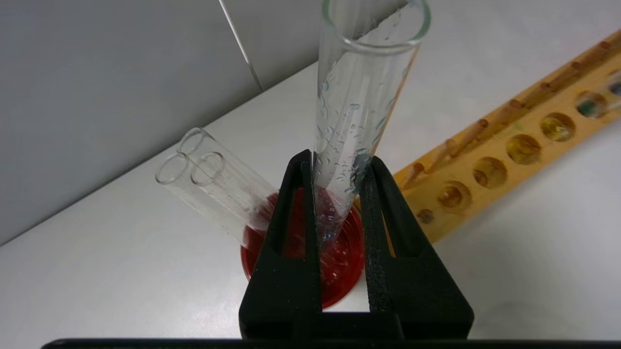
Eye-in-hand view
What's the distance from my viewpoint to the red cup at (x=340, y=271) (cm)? 20.5 centimeters
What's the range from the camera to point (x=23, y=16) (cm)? 18.3 centimeters
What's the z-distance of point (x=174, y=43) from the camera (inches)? 9.8 inches
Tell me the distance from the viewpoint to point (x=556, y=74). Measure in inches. 9.8 inches
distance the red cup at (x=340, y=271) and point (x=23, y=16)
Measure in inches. 9.7 inches
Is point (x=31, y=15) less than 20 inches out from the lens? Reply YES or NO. YES
